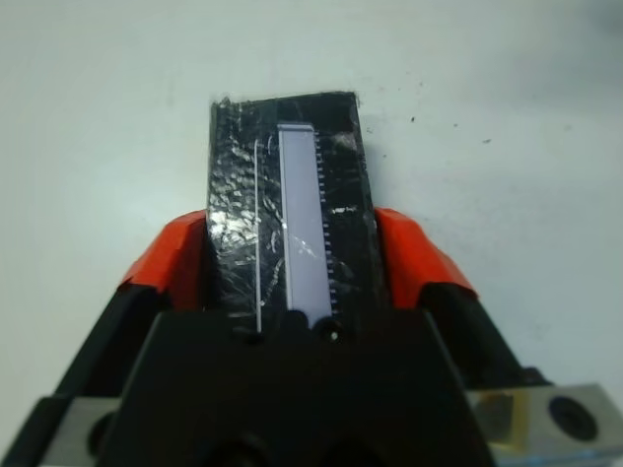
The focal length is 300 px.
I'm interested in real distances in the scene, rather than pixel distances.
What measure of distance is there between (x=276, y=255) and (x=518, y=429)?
0.239ft

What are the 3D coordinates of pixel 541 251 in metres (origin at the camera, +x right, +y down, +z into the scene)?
(0.094, 0.008, 0.126)

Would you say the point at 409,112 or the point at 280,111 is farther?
the point at 409,112

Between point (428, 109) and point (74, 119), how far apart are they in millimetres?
184

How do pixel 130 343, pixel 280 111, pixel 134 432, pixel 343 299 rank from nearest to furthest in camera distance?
pixel 134 432 < pixel 130 343 < pixel 343 299 < pixel 280 111

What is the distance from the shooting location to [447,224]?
132mm

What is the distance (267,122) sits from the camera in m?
0.119

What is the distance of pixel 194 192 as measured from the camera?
13.8cm

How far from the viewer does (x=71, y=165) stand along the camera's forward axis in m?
0.142

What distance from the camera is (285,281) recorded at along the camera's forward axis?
96 mm

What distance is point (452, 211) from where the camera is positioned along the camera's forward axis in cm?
13.4

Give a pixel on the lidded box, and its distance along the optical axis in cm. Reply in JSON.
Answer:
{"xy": [289, 234], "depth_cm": 10.2}

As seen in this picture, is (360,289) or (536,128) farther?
(536,128)

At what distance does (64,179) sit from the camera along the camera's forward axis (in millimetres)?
139

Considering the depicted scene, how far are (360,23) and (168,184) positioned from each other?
0.141 m

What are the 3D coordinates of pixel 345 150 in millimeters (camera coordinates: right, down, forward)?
(13, -31, 114)

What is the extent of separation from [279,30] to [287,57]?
0.022 metres

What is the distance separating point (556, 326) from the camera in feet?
0.380
